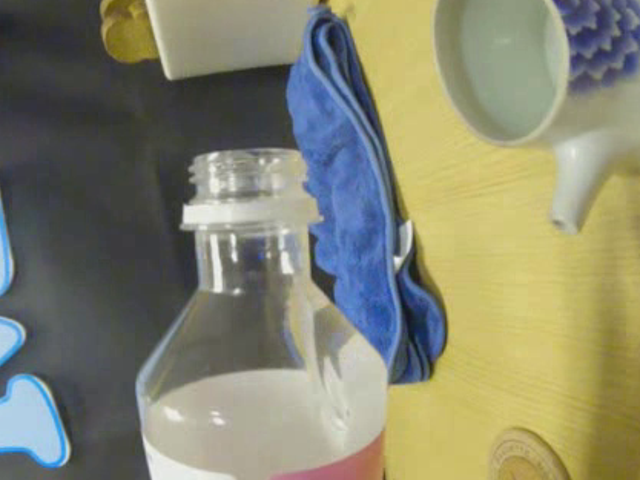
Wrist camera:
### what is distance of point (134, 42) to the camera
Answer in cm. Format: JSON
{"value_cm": 48.6}

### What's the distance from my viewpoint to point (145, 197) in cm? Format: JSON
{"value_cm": 51.4}

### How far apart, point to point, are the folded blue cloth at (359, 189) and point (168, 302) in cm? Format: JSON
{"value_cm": 24.8}

